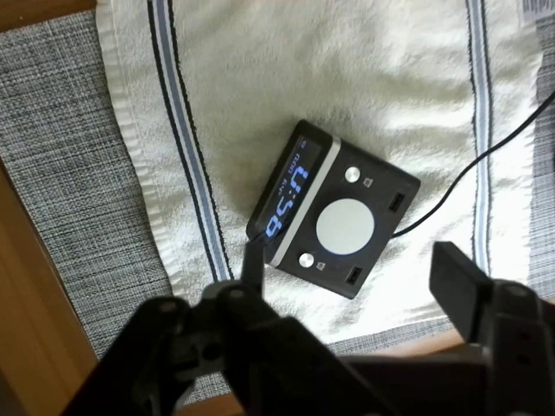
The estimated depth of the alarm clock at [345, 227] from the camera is 11.0 inches.
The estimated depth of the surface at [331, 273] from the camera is 11.3 inches.
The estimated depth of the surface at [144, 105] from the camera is 11.8 inches.
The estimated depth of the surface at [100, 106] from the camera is 11.8 inches.
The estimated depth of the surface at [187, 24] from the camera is 11.4 inches.
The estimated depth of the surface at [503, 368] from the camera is 3.2 inches.
